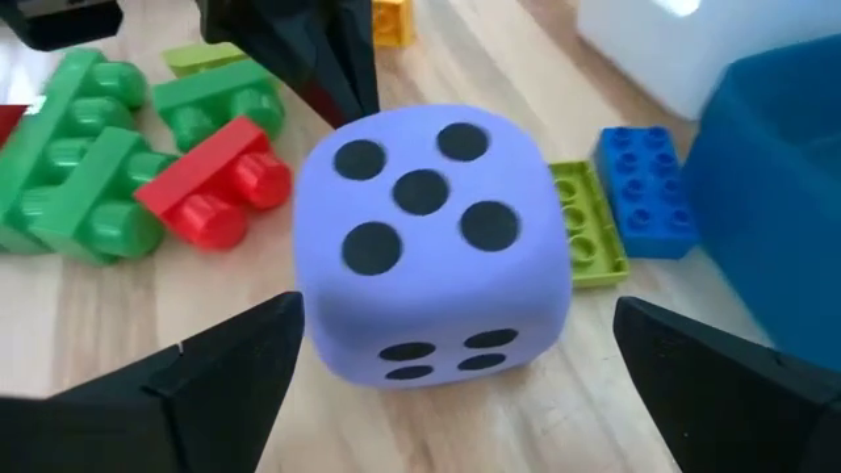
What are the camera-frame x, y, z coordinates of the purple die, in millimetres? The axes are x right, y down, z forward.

(4, 4, 117)

